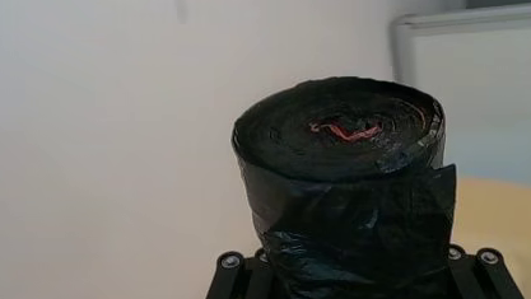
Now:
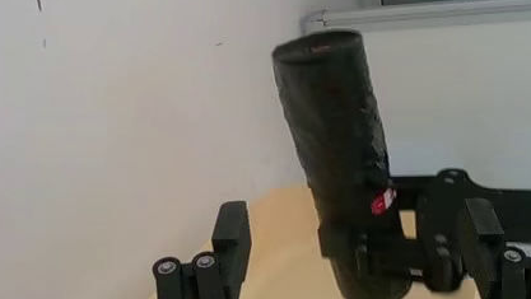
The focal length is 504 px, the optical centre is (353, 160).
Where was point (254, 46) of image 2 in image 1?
[348, 49]
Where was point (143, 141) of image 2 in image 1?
hidden
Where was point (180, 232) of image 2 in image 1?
hidden
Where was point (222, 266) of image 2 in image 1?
on the gripper
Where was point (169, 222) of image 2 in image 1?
hidden
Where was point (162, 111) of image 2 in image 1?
hidden
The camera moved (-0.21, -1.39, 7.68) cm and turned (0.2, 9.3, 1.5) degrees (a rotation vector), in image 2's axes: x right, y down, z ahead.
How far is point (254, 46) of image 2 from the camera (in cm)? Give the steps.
Match in image 1: (348, 49)
Lens distortion: small
Without the rotation = (348, 49) rotated by (-0.2, -9.3, -1.5) degrees = (262, 50)
Disparity in x = 262 − 254 = 8 px, too small to triangulate
Estimated depth ≈ 61.6 cm
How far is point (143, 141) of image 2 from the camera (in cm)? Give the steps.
Match in image 1: hidden, so can't triangulate
Estimated depth ≈ 45.4 cm
